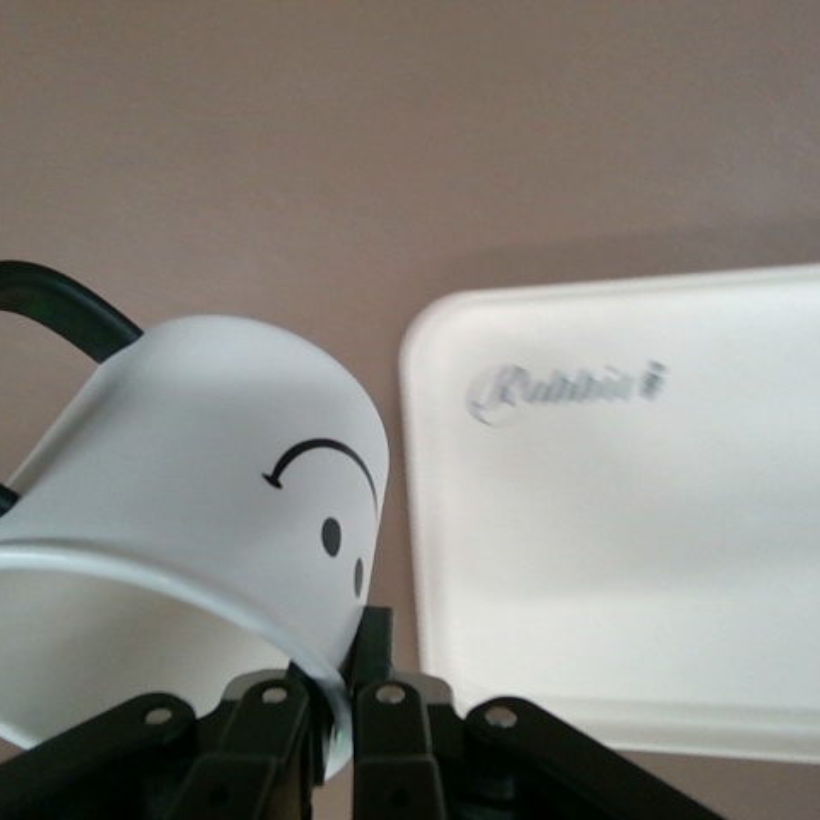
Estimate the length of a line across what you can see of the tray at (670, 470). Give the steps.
Actual span ~ 22.2 cm
Edge pixels: (666, 277), (666, 750)
Span in pixels = 750 - 277 = 473 px
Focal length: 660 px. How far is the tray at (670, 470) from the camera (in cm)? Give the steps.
Depth = focal length * actual span / span in pixels = 660 * 22.2 / 473 = 31.0 cm
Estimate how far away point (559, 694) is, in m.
0.325
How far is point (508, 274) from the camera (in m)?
0.305
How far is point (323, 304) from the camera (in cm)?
32.7
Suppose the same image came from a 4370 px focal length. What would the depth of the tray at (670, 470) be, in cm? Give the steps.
Depth = focal length * actual span / span in pixels = 4370 * 22.2 / 473 = 205.1 cm
